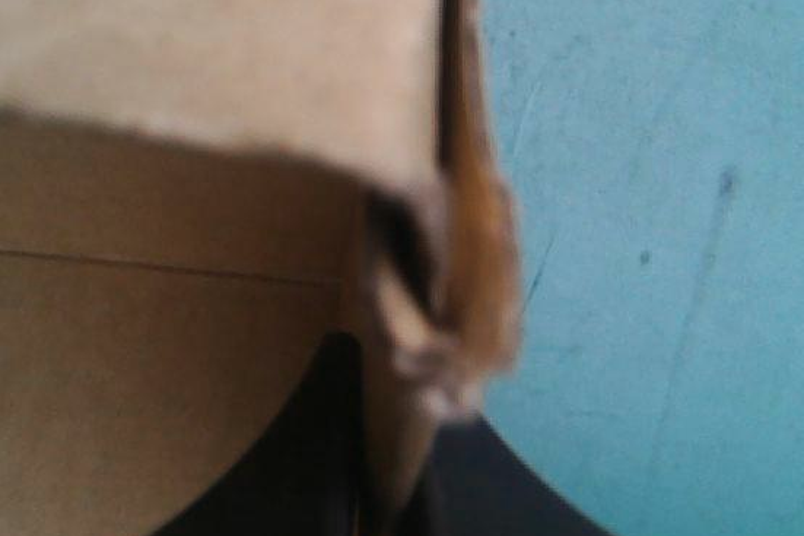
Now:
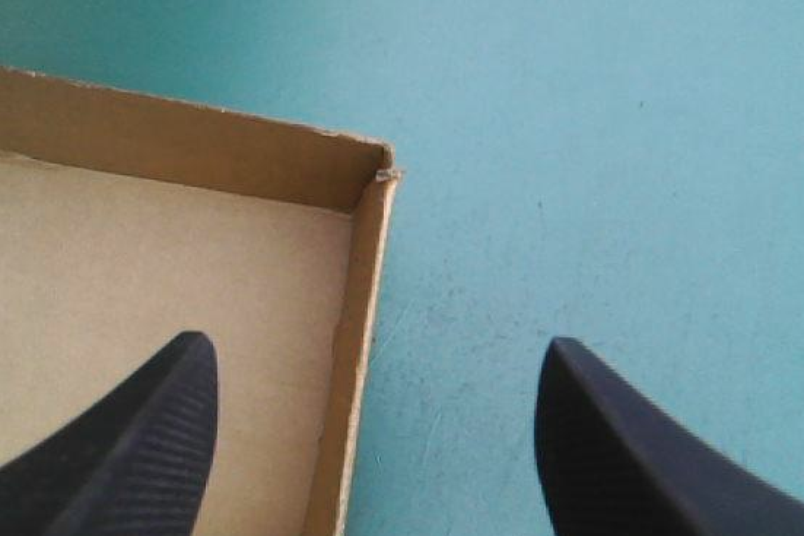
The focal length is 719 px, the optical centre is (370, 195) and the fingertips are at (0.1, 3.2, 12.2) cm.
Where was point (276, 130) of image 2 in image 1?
out of view
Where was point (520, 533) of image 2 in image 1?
[655, 243]
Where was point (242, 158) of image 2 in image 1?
out of view
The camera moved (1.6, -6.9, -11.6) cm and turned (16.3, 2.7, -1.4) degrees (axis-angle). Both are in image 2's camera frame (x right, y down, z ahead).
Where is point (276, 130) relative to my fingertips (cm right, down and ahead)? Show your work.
In image 1: out of view, so can't triangulate
Depth by eye ≈ 30.1 cm
Right of the camera = (x − centre x) × depth / focal length = (276 − 370) × 30.1 / 719 = -3.9 cm
Down from the camera = (y − centre y) × depth / focal length = (130 − 195) × 30.1 / 719 = -2.7 cm
From the fingertips = (right, down, depth) − fingertips = (-3.9, -2.7, 30.1) − (0.1, 3.2, 12.2) = (-4.0, -5.9, 17.9) cm
Between the fingers? no
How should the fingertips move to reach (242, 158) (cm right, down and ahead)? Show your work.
In image 1: out of view, so can't triangulate
Depth by eye ≈ 33.5 cm
Right of the camera = (x − centre x) × depth / focal length = (242 − 370) × 33.5 / 719 = -6.0 cm
Down from the camera = (y − centre y) × depth / focal length = (158 − 195) × 33.5 / 719 = -1.7 cm
From the fingertips = (right, down, depth) − fingertips = (-6.0, -1.7, 33.5) − (0.1, 3.2, 12.2) = (-6.1, -4.9, 21.3) cm
Between the fingers? no
